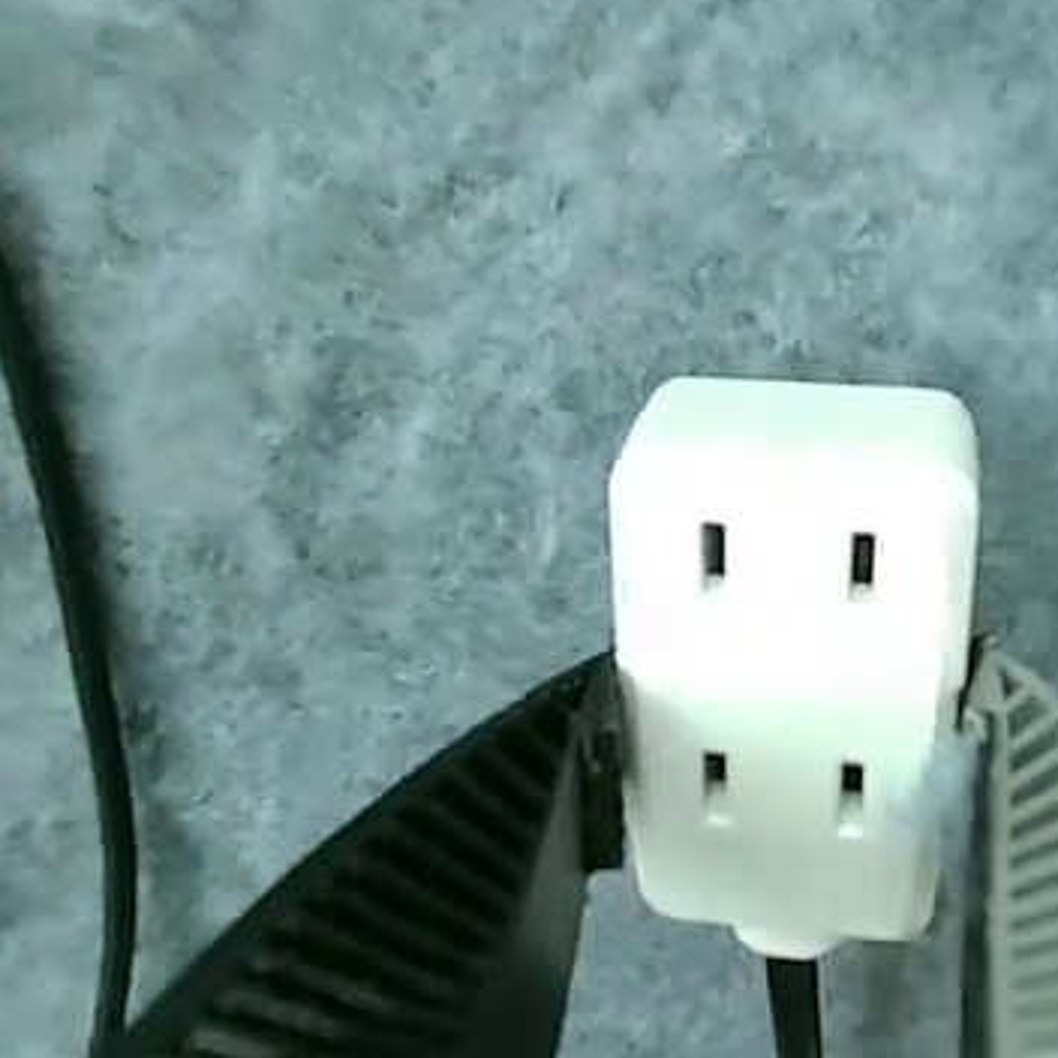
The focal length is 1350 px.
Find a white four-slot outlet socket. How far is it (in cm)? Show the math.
Location: (795, 602)
Endpoints: (617, 662), (963, 679)
Apparent size = sqrt((963 - 617)^2 + (679 - 662)^2) = 346 px
True size ≈ 3.0 cm
Distance = focal length * true size / apparent size = 1350 * 3.0 / 346 = 11.7 cm
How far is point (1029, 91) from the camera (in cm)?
11.8
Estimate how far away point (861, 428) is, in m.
0.113
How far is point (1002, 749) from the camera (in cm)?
11.3
